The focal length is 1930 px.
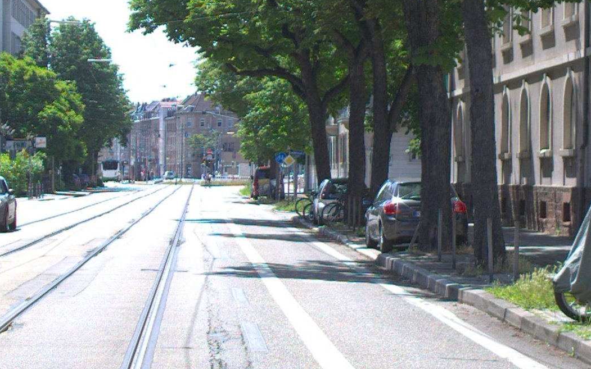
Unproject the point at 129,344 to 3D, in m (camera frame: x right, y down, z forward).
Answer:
(-1.50, 1.43, 17.27)

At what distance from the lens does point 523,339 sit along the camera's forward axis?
63.0ft

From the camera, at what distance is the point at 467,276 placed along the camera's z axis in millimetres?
28191

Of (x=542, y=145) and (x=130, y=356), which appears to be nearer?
(x=130, y=356)

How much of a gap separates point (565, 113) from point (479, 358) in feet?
99.3

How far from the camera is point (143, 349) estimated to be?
1681 cm

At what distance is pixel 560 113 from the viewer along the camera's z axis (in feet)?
157

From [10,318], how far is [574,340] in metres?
5.80

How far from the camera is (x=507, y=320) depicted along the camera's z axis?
2154cm

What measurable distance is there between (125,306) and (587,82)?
81.0ft

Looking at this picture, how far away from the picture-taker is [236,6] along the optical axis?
6147cm

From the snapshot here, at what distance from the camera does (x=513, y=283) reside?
86.8 feet

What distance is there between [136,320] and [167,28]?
4812 centimetres

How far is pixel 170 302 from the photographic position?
75.6 feet

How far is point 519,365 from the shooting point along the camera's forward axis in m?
16.5

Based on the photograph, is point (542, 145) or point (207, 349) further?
point (542, 145)

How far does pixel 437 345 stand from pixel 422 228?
2035 cm

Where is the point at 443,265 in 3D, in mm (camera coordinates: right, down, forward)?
(2398, 1302, 31349)

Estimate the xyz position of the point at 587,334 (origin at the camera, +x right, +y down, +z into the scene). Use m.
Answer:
(2.74, 1.40, 18.24)

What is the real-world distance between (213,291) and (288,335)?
22.9ft
